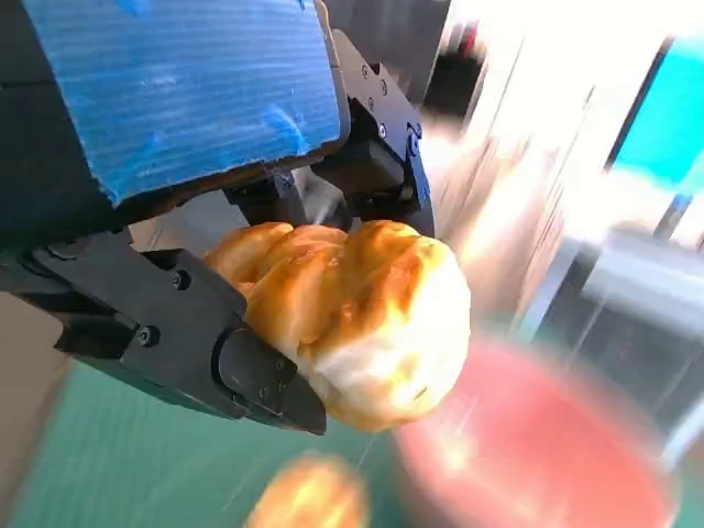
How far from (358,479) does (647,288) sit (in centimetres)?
92.7

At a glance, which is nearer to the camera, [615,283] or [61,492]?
[61,492]

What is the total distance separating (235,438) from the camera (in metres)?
0.365

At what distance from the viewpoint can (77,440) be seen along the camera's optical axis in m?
0.326

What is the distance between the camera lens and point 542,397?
38.8 centimetres

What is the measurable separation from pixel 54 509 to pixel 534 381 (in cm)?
38.7

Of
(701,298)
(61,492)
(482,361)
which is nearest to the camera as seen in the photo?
(61,492)

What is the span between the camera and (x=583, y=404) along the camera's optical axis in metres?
0.377

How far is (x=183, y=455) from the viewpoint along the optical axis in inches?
13.31

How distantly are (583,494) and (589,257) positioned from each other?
2.732 feet

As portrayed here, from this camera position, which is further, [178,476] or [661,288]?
[661,288]

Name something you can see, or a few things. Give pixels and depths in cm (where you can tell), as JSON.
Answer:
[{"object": "roll", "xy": [352, 320]}, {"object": "bowl", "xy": [538, 451], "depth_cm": 35.9}]

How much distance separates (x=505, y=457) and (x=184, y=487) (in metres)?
0.256

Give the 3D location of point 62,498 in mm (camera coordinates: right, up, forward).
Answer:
(-194, -156, 287)

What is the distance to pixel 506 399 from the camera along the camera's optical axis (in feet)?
1.297

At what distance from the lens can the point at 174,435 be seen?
352 mm

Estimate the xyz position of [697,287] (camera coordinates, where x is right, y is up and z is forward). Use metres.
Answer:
(0.764, -0.046, 0.938)

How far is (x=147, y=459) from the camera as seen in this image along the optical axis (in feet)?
1.075
